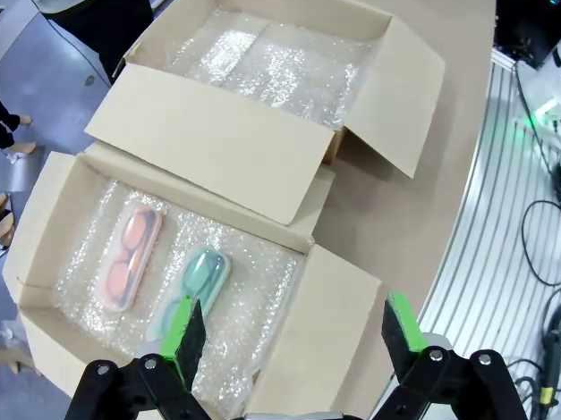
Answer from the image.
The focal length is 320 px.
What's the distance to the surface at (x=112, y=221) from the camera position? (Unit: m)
roughly 0.47 metres

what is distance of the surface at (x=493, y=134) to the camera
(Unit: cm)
roughly 63 centimetres

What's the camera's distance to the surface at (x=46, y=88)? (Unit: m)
roughly 1.73 metres

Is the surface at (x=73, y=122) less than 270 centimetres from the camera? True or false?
true

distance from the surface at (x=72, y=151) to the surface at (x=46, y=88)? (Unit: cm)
roughly 70 centimetres

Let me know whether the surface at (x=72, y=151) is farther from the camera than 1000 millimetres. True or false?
true

